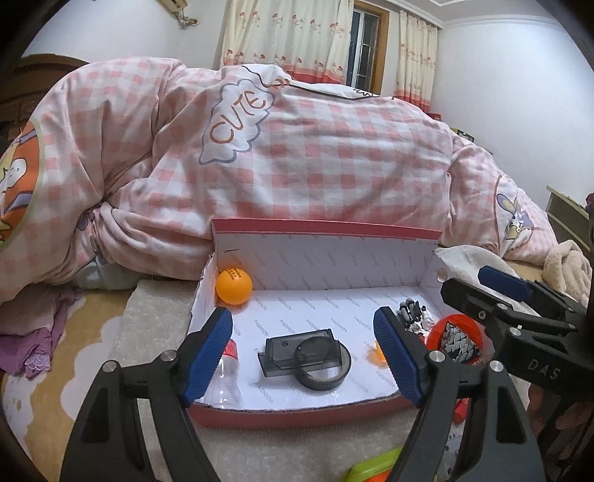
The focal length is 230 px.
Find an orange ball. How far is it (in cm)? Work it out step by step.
Position in the image: (234, 283)
Endpoints: (215, 286), (252, 286)
Apparent size = 252 - 215 = 37 px
True size ~ 3.8 cm
Depth = focal length * true size / apparent size = 230 * 3.8 / 37 = 23.6 cm
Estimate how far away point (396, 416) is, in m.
0.14
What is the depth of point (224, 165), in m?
0.21
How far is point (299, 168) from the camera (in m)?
0.23
